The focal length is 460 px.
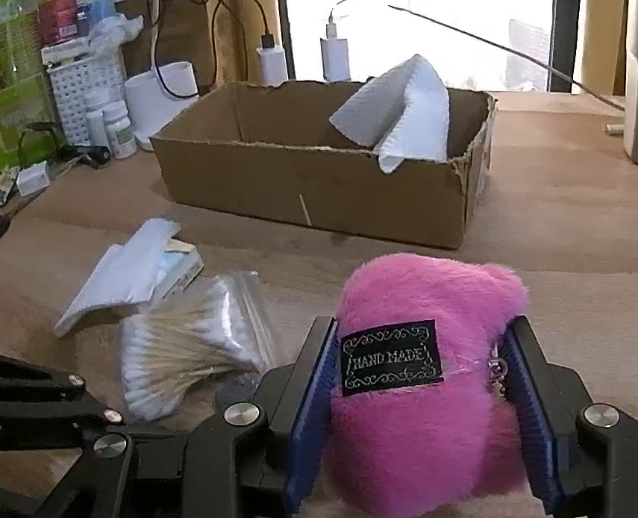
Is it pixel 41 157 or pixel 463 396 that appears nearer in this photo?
pixel 463 396

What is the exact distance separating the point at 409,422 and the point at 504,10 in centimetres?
194.6

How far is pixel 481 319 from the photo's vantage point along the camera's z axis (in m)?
0.106

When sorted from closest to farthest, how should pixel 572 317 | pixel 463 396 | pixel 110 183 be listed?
pixel 463 396 → pixel 572 317 → pixel 110 183

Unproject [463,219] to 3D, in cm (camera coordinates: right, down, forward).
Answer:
(8.8, -2.4, 27.2)

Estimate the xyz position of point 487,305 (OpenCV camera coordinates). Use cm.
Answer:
(4.1, 1.2, 10.8)

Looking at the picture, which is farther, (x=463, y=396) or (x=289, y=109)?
(x=289, y=109)

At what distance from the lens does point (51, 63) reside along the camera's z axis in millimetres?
473

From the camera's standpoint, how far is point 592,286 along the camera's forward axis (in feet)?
0.778

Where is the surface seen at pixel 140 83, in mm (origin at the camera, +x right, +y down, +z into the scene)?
(-232, -206, 516)

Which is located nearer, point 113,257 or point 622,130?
point 113,257

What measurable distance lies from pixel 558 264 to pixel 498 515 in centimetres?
16.6

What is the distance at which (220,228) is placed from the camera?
0.354 metres

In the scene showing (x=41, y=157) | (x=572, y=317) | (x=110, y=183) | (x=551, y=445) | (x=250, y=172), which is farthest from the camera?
(x=41, y=157)

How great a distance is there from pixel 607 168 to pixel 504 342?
319 millimetres

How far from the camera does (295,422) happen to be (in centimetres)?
8.4

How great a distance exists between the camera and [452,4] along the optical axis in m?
1.715

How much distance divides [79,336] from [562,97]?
1.808ft

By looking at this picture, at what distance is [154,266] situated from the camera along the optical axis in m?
0.280

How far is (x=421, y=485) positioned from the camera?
0.090 m

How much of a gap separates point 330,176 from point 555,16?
1.149m

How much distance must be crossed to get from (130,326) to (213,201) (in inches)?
6.10

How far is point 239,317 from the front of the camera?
0.241 m
